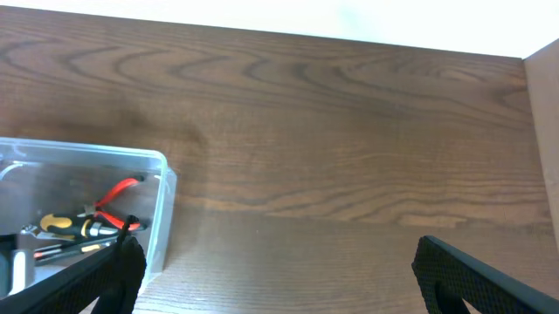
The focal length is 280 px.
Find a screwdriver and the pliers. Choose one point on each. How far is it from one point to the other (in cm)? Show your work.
Screwdriver: at (65, 225), depth ≈ 41.1 cm
Pliers: at (93, 209), depth ≈ 43.8 cm
Gap across the image ≈ 3.1 cm
Depth gap = 43.8 - 41.1 = 2.7 cm
Straight-line distance = sqrt(gap across the image^2 + depth gap^2) = sqrt(3.1^2 + 2.7^2) = 4.1 cm
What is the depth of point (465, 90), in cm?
55.0
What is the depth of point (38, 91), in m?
0.498
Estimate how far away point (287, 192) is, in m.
0.478
